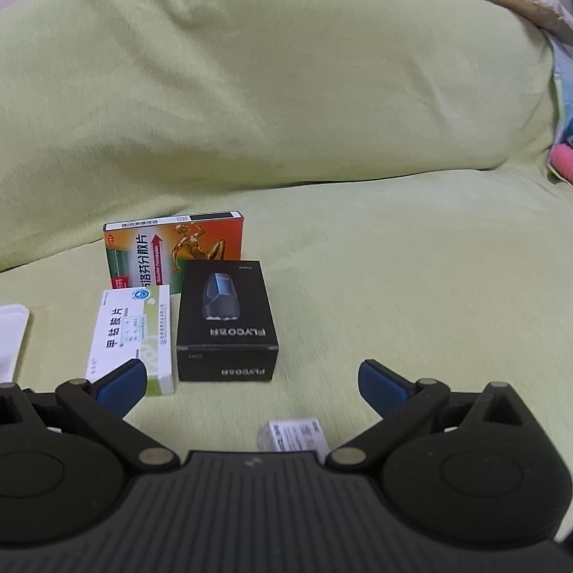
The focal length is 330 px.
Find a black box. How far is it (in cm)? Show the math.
Location: (226, 335)
Opposite edges: (178, 320), (272, 320)
Size in pixels = 272 - 178 = 94 px
Physical size: about 7.6 cm
Depth = focal length * physical size / size in pixels = 330 * 7.6 / 94 = 26.7 cm
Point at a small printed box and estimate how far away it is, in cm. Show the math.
Location: (148, 251)
Opposite edges: (108, 262), (241, 247)
Size in pixels = sqrt((241 - 108)^2 + (262 - 247)^2) = 134 px
Physical size: about 14.1 cm
Depth = focal length * physical size / size in pixels = 330 * 14.1 / 134 = 34.7 cm
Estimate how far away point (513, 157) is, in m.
0.608
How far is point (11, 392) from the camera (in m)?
0.071
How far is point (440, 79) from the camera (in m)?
0.443
